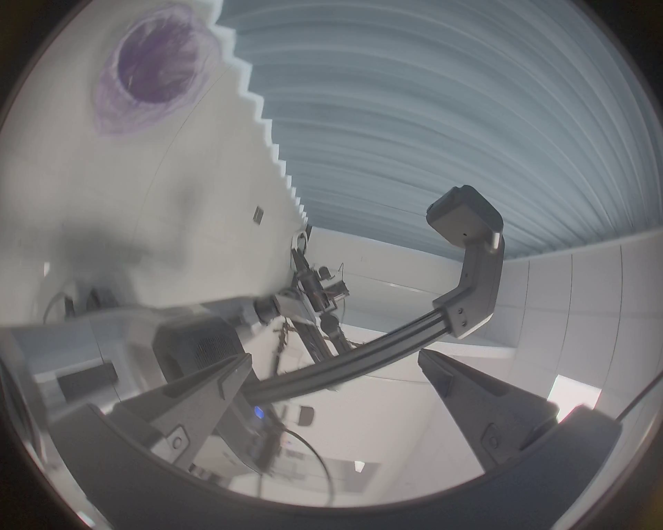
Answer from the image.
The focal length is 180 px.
The depth at the surface at (402, 307) is 270.8 centimetres.
The depth at the surface at (280, 136) is 101.3 centimetres.
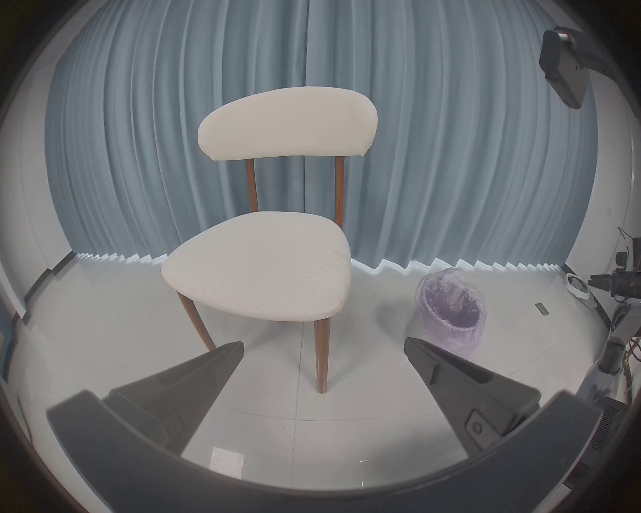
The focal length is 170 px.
The depth at the surface at (313, 223) is 45.0 centimetres.
The depth at the surface at (216, 340) is 59.9 centimetres.
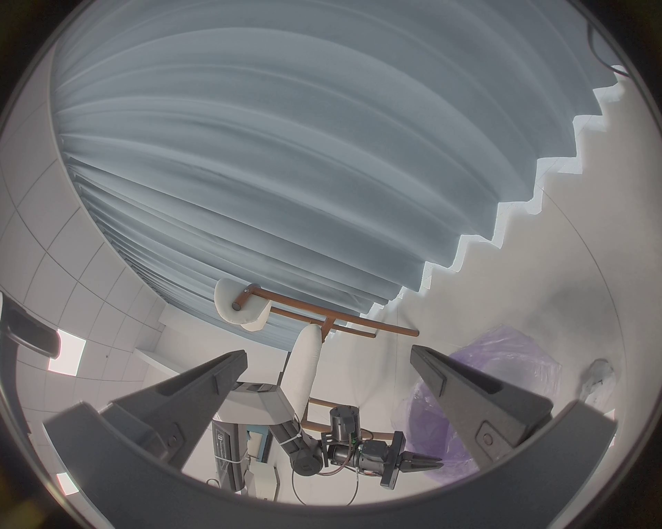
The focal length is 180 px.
The depth at the surface at (447, 141) is 34.0 centimetres.
The depth at the surface at (319, 131) is 34.4 centimetres.
